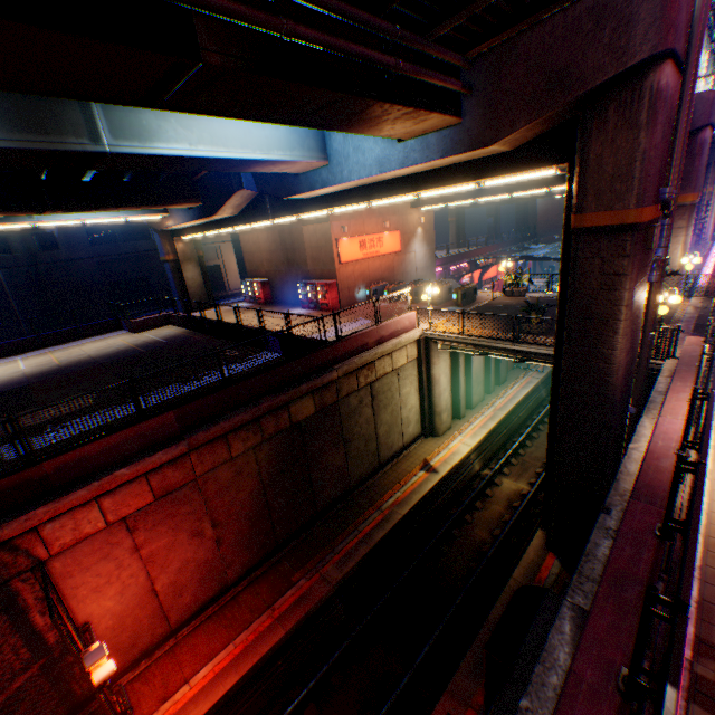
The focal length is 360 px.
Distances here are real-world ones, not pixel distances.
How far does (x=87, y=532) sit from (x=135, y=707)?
5.16 metres

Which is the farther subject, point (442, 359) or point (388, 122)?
point (442, 359)

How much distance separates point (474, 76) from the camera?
9.06m

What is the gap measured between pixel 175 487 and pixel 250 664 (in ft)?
18.2

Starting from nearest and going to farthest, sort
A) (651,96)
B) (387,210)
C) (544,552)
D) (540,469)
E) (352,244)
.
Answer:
(651,96), (544,552), (540,469), (352,244), (387,210)

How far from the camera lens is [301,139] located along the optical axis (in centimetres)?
1237

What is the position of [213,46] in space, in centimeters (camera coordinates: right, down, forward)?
(-204, -442, 507)

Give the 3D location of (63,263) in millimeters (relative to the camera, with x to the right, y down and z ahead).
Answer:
(-27688, -8879, 33625)

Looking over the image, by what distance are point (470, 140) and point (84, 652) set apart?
1553cm

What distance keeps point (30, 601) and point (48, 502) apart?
2.55m

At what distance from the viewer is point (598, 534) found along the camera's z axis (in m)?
5.90

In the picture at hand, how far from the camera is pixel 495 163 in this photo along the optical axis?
10.7m

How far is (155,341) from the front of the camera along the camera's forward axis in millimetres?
22859

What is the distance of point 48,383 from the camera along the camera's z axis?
17.2m

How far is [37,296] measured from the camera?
111 ft

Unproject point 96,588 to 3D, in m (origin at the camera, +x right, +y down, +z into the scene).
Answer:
(-6.99, 6.18, 9.58)

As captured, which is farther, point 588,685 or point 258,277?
point 258,277

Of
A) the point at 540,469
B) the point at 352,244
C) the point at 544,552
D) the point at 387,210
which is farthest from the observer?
the point at 387,210

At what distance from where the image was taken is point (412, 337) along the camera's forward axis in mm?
17781

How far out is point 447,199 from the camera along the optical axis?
2664 centimetres

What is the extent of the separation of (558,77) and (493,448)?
1715cm

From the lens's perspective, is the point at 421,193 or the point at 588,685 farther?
the point at 421,193

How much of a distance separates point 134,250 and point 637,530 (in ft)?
144
